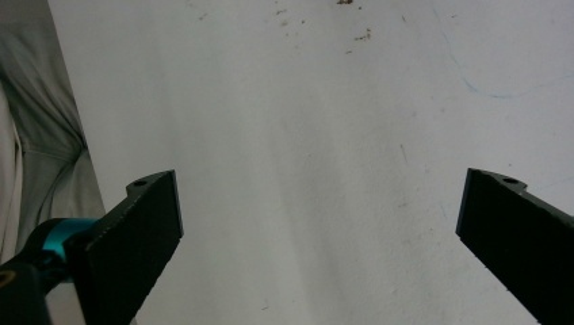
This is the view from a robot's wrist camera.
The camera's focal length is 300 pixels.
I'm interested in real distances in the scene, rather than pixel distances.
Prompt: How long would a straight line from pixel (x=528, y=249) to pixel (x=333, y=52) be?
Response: 197mm

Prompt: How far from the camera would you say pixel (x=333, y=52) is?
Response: 234mm

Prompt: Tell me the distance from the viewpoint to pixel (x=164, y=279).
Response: 228mm

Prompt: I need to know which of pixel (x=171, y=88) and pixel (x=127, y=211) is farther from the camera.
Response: pixel (x=171, y=88)

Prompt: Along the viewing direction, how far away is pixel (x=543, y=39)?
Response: 227mm

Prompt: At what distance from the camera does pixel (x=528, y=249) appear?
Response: 72mm

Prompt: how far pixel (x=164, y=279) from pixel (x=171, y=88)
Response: 152mm

